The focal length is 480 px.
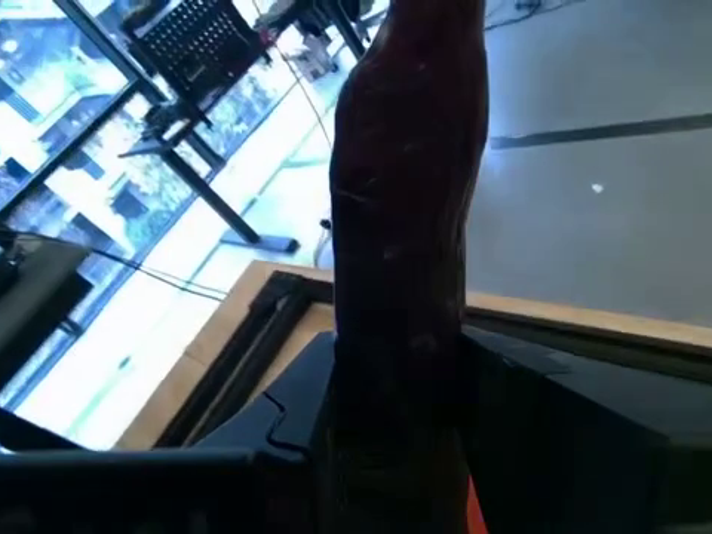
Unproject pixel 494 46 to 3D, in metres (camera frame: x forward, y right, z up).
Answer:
(2.708, 0.776, 1.236)

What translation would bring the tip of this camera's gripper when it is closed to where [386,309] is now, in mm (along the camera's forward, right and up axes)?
(-25, -3, 11)

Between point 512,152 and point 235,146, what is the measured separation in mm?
2286

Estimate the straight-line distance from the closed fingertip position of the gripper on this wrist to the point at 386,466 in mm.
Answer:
29

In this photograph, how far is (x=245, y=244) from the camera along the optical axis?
107.62 inches

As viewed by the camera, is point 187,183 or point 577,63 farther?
point 187,183

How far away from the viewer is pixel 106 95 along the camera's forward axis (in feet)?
10.774

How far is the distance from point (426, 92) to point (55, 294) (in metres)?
0.825

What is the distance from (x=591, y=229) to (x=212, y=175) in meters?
2.759

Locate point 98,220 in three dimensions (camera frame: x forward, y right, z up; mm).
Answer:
(3261, -1773, 322)

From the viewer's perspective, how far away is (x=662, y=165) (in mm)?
1531

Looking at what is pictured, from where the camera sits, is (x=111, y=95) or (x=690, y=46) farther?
(x=111, y=95)

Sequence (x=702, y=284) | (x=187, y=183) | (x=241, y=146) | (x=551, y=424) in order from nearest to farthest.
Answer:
1. (x=551, y=424)
2. (x=702, y=284)
3. (x=187, y=183)
4. (x=241, y=146)

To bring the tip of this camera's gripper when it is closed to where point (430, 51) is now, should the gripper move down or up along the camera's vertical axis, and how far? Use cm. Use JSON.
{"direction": "up", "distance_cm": 5.3}

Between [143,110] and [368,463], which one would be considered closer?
[368,463]

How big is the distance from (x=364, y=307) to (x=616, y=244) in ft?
5.114

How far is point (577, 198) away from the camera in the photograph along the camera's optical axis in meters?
1.641

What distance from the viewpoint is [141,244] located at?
3.433 meters

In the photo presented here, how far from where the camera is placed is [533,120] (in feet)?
6.731

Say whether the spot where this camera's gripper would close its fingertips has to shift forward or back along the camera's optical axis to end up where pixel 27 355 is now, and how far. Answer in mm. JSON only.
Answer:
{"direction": "forward", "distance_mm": 609}

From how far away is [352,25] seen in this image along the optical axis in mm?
3403

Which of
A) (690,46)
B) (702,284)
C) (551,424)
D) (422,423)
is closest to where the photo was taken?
(551,424)

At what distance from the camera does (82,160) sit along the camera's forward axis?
3.172 metres

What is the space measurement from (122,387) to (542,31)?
290.4 cm

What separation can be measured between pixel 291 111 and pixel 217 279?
1.667 metres

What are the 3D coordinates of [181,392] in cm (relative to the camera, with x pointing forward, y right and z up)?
(57.9, -21.2, -15.2)

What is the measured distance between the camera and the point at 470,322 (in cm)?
41.2
